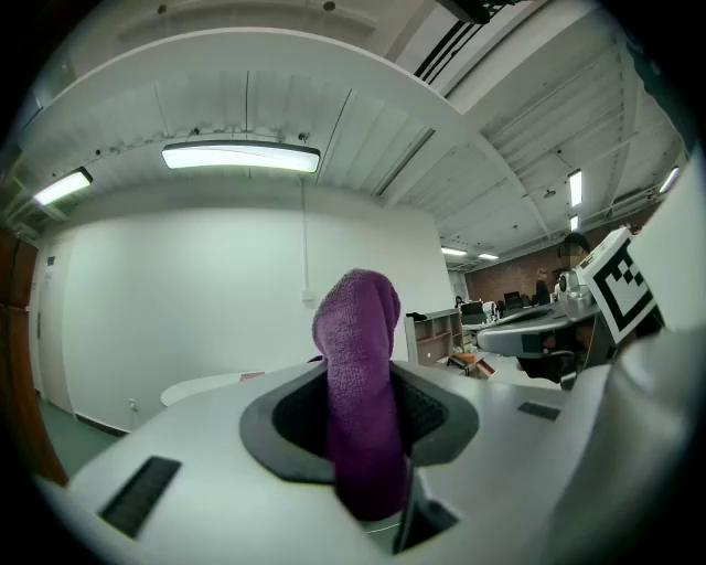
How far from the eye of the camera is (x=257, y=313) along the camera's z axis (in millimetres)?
1143

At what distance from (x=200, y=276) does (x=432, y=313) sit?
221.9 cm

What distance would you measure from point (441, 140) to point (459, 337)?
2217mm

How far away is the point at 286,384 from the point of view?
0.069 metres

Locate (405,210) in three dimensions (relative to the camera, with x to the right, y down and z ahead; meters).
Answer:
(0.693, -0.950, 2.100)

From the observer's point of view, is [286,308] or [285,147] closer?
[285,147]

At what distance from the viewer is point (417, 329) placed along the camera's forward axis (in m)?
1.680

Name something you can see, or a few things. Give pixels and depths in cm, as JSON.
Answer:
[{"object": "purple cloth", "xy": [359, 387], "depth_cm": 8.2}]

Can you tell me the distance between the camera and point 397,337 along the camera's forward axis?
1.632 metres

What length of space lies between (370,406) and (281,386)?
4.8cm

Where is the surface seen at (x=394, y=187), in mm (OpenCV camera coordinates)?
(457, -1062, 1721)

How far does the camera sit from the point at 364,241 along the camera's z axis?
5.571 feet

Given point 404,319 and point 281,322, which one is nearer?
point 281,322

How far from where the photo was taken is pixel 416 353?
5.033 ft

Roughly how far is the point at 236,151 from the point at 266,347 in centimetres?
136.3

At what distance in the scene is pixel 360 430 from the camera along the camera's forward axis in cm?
7.3

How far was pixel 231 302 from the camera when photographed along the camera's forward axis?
107.4 centimetres

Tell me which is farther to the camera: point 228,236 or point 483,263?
point 483,263
